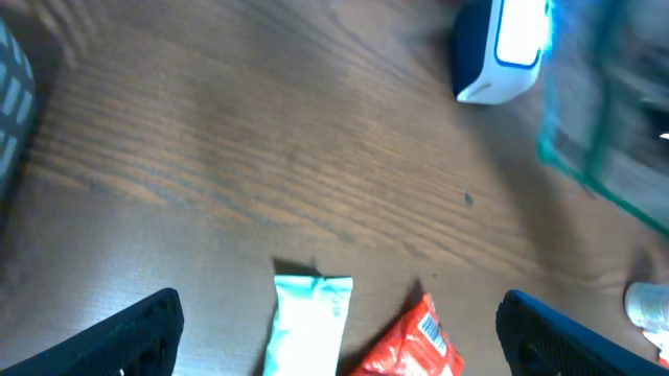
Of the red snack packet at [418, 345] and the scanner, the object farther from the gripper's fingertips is the scanner.
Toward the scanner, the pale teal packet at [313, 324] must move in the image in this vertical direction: up.
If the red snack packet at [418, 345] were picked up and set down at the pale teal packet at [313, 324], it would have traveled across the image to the left.
